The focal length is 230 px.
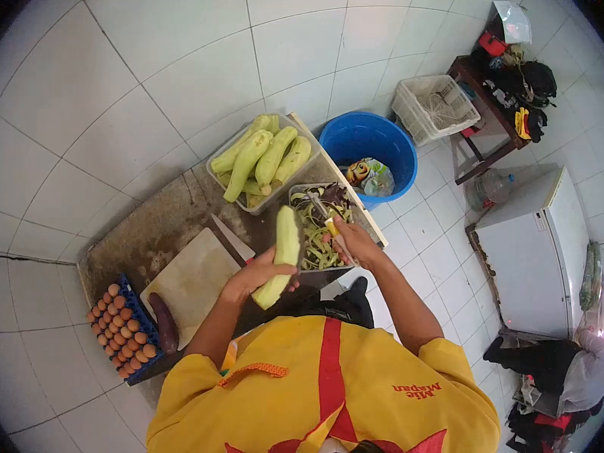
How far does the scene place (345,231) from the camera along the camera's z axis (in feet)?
1.514

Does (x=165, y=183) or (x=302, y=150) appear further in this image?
(x=165, y=183)

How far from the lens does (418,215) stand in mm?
1444

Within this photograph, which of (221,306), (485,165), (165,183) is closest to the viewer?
(221,306)

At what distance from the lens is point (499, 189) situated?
116.8cm

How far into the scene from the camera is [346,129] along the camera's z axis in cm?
106.1

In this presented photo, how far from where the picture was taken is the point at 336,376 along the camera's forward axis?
248mm

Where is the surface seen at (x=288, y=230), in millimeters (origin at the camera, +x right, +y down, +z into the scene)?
(-26, 8, 459)

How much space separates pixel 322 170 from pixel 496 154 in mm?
1501

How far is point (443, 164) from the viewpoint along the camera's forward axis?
152.3 cm

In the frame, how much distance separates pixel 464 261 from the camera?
138.5 centimetres

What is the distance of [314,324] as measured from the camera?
0.406 meters

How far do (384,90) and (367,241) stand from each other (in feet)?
3.174

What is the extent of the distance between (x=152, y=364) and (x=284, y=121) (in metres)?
0.867

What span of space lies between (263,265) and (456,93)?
146.6 centimetres

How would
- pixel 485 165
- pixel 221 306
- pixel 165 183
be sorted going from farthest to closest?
pixel 485 165
pixel 165 183
pixel 221 306

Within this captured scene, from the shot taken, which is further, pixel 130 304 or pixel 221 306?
pixel 130 304

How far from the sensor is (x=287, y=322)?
0.413 meters

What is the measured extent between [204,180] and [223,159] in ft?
0.595

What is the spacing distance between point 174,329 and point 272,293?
38.5cm

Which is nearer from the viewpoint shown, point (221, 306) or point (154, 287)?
point (221, 306)

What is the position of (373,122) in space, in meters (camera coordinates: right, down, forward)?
(0.346, -0.505, 1.012)

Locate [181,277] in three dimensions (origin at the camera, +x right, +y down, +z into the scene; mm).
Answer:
(-353, 148, 607)
